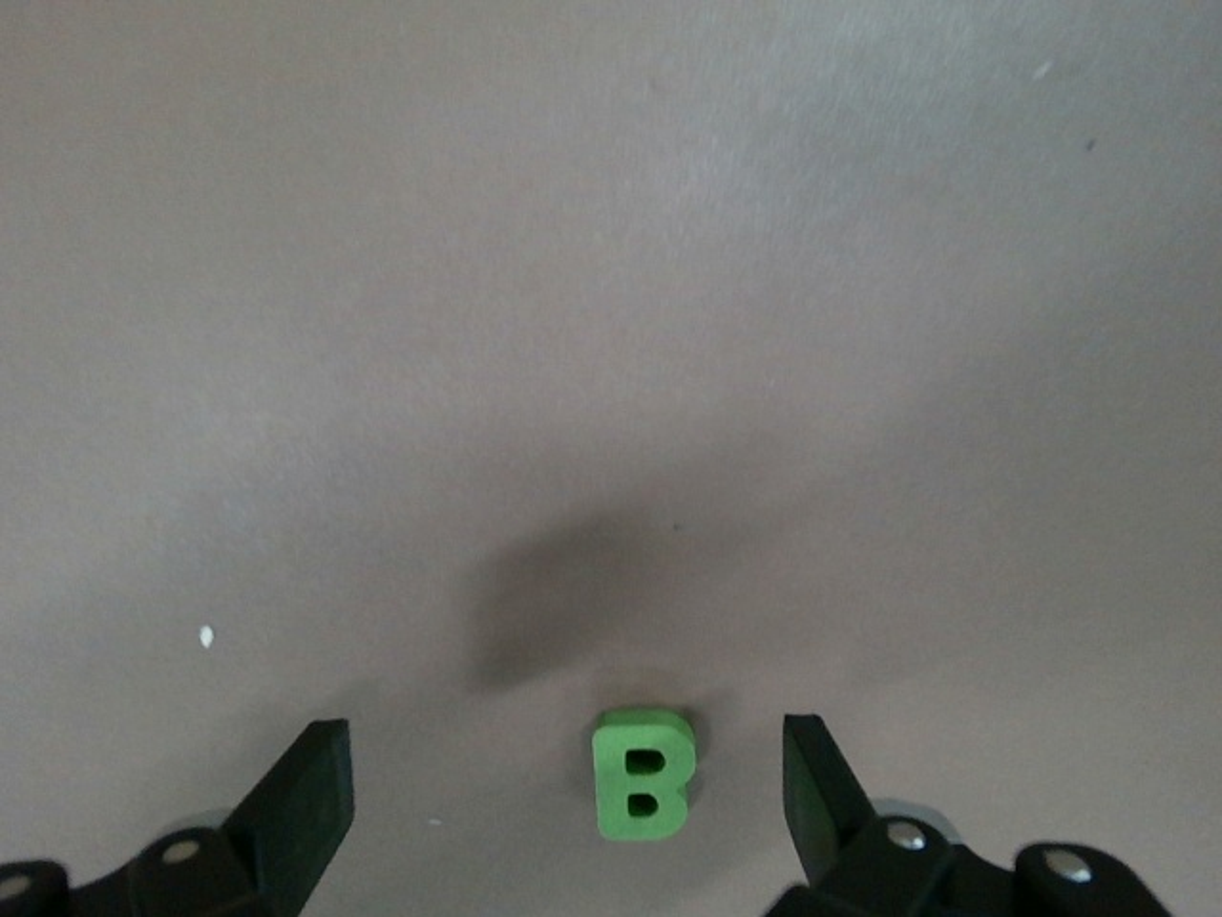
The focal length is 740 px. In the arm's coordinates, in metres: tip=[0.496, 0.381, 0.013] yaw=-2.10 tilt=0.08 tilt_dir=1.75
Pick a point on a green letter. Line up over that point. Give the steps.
Green letter: at (642, 746)
Where the gripper would land: (575, 689)
Gap right in the image ≈ 0.017 m
Gap up in the image ≈ -0.010 m
Image right, in the arm's axes = (cos(yaw), sin(yaw)) = (cos(-2.10), sin(-2.10)) = (-0.505, -0.863)
Image up, in the arm's axes = (-sin(yaw), cos(yaw)) = (0.863, -0.505)
Move = gap right × image right + gap up × image up = 0.017 × (-0.505, -0.863) + (-0.010) × (0.863, -0.505) = (-0.017, -0.010) m
Target = tip + move = (0.496, 0.381) + (-0.017, -0.010) = (0.479, 0.371) m
Distance to move = √((-0.017)² + (-0.010)²) = 0.01972 m
Already lined up (within 0.02 m)? 0.01972 < 0.02, so yes
